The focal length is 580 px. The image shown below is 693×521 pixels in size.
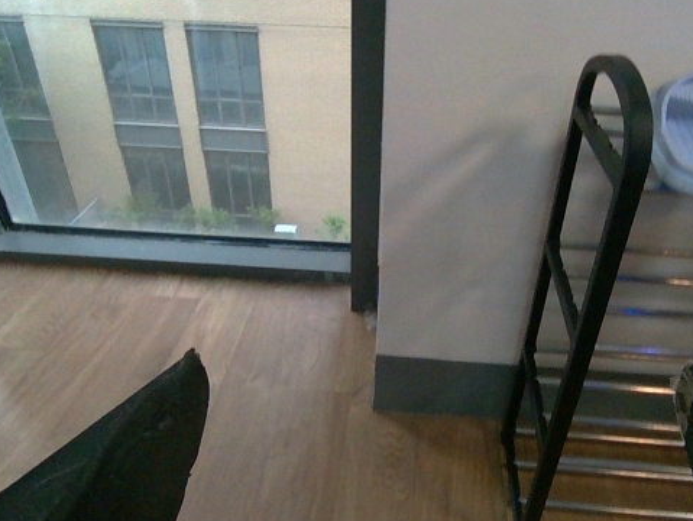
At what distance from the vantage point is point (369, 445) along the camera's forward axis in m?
0.77

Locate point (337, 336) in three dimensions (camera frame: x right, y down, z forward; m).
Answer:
(-0.013, 0.128, 0.980)

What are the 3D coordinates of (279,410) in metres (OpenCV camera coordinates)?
(-0.094, 0.215, 0.839)

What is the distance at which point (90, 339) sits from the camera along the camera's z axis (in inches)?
40.06

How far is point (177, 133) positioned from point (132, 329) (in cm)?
37.2

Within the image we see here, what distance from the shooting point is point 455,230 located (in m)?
0.64

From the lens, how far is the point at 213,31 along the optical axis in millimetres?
980

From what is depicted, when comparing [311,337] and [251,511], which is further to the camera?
[311,337]

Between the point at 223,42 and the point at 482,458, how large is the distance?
2.544ft

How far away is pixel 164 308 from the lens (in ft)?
3.56

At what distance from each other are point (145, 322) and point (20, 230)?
0.45 metres

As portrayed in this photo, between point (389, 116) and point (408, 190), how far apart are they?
8.4cm

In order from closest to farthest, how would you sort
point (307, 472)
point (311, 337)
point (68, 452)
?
1. point (68, 452)
2. point (307, 472)
3. point (311, 337)

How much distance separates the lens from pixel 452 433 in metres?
0.78

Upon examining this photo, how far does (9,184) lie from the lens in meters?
1.23

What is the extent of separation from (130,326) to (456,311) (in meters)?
0.62

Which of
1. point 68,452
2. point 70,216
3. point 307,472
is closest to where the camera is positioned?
point 68,452

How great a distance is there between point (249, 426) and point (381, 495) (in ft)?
0.71

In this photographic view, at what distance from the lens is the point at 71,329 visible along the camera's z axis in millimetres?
1050

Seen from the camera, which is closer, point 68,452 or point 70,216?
point 68,452

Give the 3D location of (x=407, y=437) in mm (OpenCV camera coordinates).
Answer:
(83, 241, 783)

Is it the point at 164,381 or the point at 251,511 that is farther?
the point at 251,511

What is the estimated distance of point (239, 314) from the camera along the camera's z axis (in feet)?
3.46
